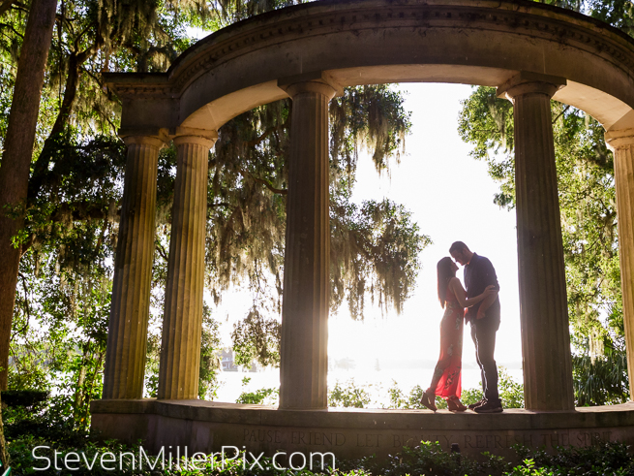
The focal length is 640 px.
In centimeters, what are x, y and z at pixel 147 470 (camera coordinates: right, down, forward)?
(-174, 241, 695)

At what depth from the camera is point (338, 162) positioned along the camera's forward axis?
72.8 ft

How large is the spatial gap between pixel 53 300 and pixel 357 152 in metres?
11.3

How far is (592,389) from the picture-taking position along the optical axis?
2636cm

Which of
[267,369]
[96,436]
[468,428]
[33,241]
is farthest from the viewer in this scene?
[267,369]

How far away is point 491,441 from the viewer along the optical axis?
9.69 meters

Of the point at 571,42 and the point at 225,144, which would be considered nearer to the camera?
the point at 571,42

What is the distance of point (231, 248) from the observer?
21775 mm

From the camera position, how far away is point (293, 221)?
11376 millimetres

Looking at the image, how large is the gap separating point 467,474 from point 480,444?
2.96 m

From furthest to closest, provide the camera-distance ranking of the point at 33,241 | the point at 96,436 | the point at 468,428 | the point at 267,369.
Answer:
the point at 267,369 → the point at 33,241 → the point at 96,436 → the point at 468,428

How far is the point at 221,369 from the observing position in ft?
81.5

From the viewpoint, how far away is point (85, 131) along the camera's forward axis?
73.8 ft

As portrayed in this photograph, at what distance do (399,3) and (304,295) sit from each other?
17.2ft

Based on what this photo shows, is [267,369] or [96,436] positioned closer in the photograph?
[96,436]

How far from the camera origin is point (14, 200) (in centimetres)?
1708

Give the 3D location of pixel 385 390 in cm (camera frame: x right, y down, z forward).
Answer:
(237, 519, 2203)

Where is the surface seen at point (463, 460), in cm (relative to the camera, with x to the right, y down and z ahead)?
(170, 258, 745)

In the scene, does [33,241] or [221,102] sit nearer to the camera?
[221,102]

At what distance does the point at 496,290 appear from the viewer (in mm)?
10470

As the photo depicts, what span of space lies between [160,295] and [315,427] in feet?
46.6

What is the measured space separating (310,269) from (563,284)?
4.35 metres

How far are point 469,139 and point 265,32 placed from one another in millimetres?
15872
